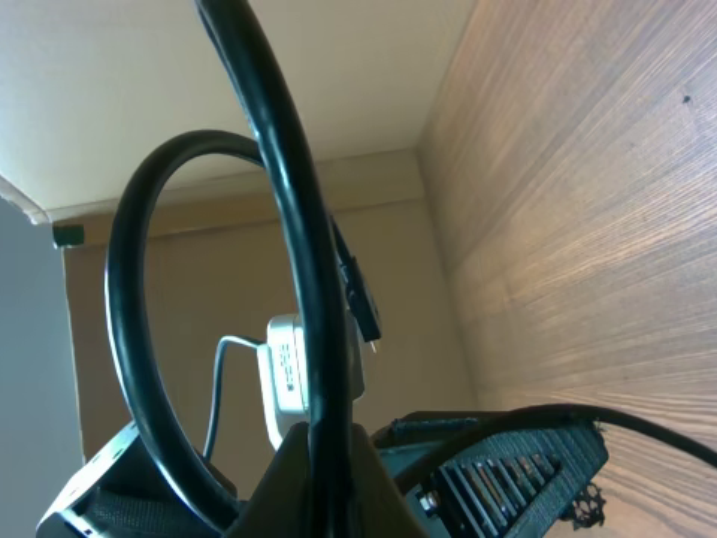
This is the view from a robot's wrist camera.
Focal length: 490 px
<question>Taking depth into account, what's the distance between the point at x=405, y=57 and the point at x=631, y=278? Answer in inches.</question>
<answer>around 18.0 in</answer>
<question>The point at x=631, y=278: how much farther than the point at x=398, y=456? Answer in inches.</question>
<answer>around 10.4 in</answer>
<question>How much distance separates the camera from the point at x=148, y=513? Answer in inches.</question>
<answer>around 7.8 in</answer>
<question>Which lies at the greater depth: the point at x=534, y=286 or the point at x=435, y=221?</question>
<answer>the point at x=435, y=221</answer>
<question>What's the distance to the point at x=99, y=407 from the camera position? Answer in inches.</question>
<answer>around 35.4 in</answer>
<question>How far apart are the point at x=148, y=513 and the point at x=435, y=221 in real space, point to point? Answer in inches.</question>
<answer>around 32.7 in</answer>
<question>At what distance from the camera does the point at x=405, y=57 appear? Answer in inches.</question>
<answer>around 28.3 in</answer>
